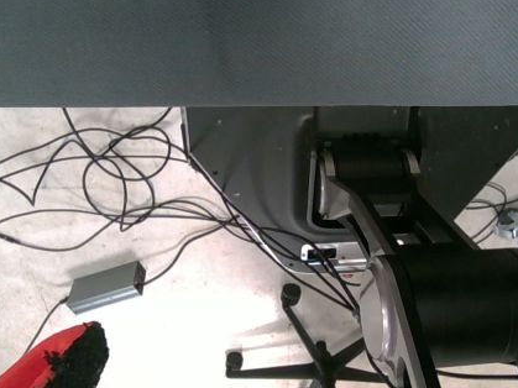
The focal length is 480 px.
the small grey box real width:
9 centimetres
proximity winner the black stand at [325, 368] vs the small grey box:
the small grey box
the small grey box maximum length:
22 centimetres
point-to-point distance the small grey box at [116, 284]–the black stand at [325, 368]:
71 centimetres
